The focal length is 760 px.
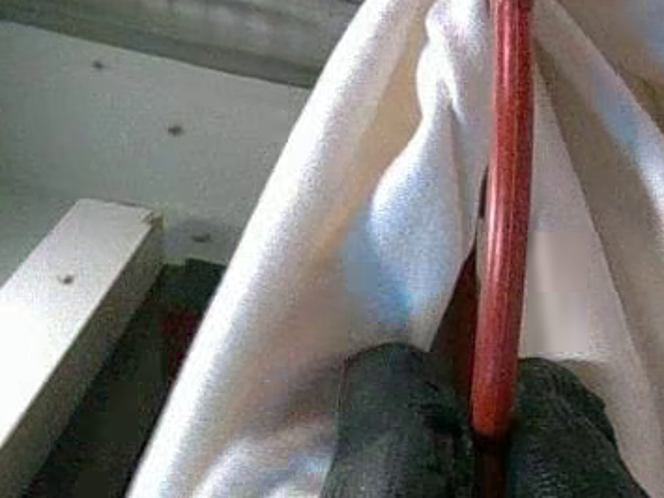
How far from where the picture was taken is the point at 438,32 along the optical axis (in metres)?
0.10

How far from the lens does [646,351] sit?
109mm

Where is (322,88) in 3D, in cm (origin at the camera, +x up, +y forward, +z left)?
(2.2, 11.1, 0.1)

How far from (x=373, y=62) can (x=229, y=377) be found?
1.90 inches

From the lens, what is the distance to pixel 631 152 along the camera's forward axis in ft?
0.41

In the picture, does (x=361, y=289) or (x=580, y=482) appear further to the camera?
(x=361, y=289)

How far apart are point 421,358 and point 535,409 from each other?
0.01 m

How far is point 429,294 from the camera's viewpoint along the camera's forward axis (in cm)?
9.6

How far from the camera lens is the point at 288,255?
0.10m

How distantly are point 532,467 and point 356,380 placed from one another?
22 millimetres

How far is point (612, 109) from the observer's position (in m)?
0.12

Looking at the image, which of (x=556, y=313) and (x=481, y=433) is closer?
(x=481, y=433)

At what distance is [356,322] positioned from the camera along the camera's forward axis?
0.10 meters

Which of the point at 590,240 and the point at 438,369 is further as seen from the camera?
the point at 590,240

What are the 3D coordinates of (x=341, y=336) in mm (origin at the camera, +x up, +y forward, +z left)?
(-12, 98, -1)

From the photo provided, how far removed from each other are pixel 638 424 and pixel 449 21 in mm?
59

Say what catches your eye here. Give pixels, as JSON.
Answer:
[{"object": "thin red hanger", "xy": [507, 154]}]

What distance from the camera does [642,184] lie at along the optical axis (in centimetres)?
12.2
